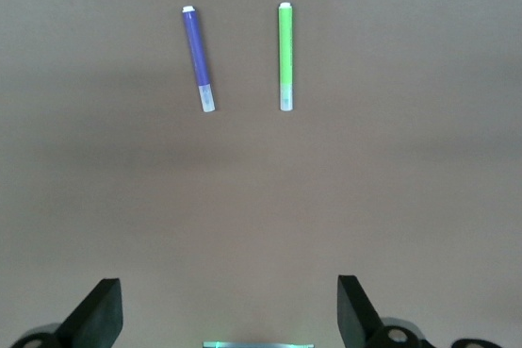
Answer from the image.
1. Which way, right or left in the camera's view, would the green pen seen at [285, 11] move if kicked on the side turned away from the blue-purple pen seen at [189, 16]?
left
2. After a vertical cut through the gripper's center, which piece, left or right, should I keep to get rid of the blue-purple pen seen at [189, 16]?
right
